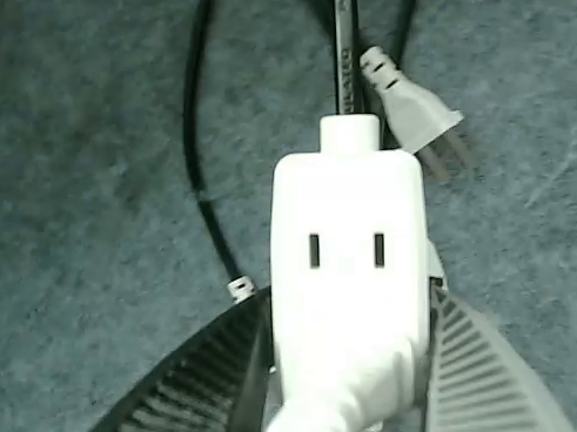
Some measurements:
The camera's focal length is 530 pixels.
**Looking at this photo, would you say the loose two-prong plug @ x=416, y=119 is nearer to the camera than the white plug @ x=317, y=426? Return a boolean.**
False

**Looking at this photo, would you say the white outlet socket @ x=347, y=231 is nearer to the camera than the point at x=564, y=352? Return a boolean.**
True

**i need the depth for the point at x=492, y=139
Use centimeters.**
18.9 cm.

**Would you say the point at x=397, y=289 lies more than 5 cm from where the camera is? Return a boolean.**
True

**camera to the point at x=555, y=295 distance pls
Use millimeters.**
193 mm.

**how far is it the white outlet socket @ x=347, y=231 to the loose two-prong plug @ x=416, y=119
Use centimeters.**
8.6 cm.

